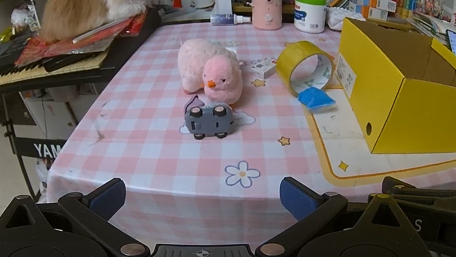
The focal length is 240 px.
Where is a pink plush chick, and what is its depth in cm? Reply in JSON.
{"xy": [212, 72], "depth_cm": 30.4}
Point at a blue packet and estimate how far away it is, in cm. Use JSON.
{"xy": [316, 98], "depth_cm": 32.4}
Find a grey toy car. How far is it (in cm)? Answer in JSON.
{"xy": [209, 122], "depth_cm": 29.9}
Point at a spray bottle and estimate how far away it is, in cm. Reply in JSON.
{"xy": [229, 19], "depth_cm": 64.3}
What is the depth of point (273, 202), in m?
0.24
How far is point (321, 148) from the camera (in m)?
0.28
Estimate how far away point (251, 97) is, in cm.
37.3
